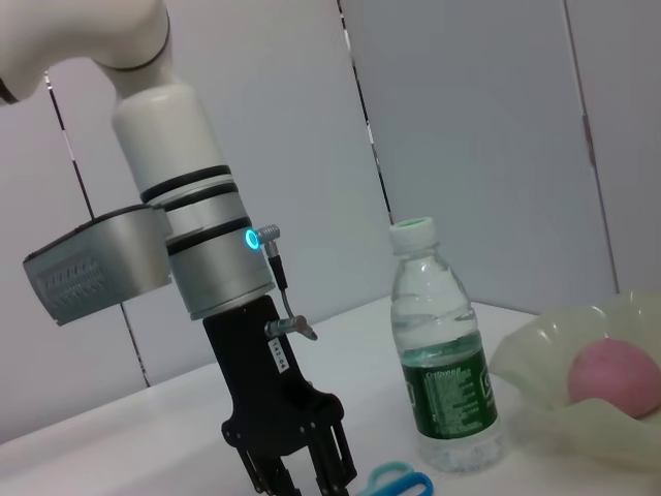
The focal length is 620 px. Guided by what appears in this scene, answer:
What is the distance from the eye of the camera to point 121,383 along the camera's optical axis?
81.9cm

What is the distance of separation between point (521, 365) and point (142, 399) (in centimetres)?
48.8

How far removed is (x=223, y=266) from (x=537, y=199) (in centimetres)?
41.1

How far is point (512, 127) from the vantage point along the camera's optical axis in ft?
2.143

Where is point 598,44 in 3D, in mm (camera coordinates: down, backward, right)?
(-173, -533, 220)

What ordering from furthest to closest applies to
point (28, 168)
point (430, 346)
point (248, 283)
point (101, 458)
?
1. point (28, 168)
2. point (101, 458)
3. point (430, 346)
4. point (248, 283)

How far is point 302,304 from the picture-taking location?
2.966 feet

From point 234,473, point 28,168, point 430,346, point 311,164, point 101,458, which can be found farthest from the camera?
point 311,164

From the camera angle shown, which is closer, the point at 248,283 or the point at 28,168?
the point at 248,283

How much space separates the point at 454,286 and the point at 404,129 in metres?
0.452

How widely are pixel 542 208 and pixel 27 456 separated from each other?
0.612m

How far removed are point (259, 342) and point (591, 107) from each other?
14.97 inches

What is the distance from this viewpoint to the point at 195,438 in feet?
2.021

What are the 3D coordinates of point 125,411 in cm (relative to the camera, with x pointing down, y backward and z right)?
(19.2, -74.7, -25.1)

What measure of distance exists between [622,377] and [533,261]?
0.262 meters

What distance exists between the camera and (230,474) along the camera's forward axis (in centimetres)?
52.5

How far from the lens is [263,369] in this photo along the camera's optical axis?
0.358m

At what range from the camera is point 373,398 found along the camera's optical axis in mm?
601

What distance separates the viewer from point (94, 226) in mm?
319

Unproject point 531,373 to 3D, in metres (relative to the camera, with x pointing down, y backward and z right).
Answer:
(0.095, -0.484, 0.149)

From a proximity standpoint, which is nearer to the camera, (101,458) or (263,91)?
(101,458)

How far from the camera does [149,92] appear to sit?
13.93 inches

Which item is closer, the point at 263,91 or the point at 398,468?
the point at 398,468
